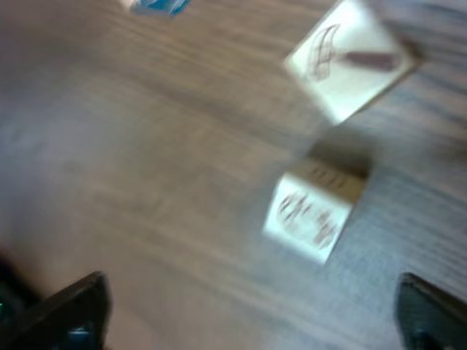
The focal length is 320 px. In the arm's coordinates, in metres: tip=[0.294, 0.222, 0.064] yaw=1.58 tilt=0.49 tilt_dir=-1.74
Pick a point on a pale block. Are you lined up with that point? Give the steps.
Pale block: at (349, 59)
Where the gripper would land: (298, 229)
Error right in the image ≈ 0.014 m
Error up in the image ≈ 0.066 m
Image right, in the arm's axes = (cos(yaw), sin(yaw)) = (cos(1.58), sin(1.58)) = (-0.009, 1.000)
Image up, in the arm's axes = (-sin(yaw), cos(yaw)) = (-1.000, -0.009)
Move = error right · image right + error up · image up = 0.014 · (-0.009, 1.000) + 0.066 · (-1.000, -0.009) = (-0.066, 0.013) m
Goal = tip + move = (0.294, 0.222) + (-0.066, 0.013) = (0.228, 0.235) m
Length of the move = √((-0.066)² + 0.013²) = 0.067 m
Lined up (within 0.02 m)? 0.067 ≥ 0.02, so no
